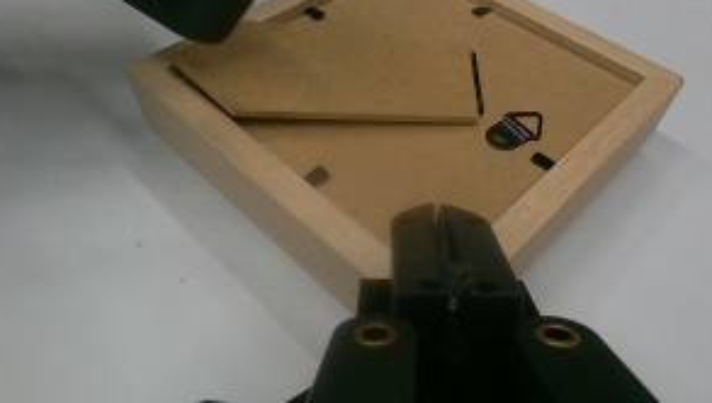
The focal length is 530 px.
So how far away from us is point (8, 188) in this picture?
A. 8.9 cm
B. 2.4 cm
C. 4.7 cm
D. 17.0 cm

D.

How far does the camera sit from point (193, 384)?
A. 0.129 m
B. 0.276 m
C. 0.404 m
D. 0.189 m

A.

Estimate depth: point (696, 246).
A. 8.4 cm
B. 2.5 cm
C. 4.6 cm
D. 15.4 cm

D.

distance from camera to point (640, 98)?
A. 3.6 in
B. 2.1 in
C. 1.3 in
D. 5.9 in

D.

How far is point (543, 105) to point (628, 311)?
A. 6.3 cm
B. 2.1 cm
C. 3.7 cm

A.

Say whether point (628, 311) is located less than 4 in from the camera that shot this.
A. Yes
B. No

B.

